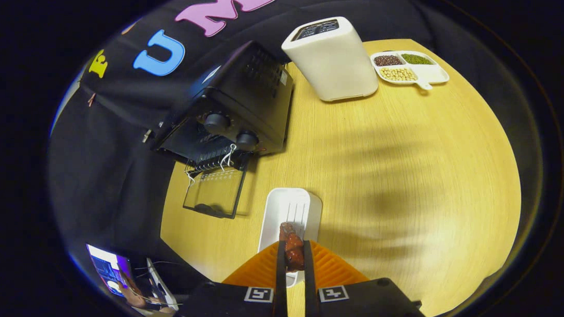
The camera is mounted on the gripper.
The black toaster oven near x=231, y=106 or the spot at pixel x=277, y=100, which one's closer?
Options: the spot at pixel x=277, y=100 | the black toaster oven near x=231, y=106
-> the black toaster oven near x=231, y=106
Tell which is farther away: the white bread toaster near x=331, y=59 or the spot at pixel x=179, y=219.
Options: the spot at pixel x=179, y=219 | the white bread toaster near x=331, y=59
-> the spot at pixel x=179, y=219
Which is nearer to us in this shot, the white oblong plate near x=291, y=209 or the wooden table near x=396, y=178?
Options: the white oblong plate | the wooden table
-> the wooden table
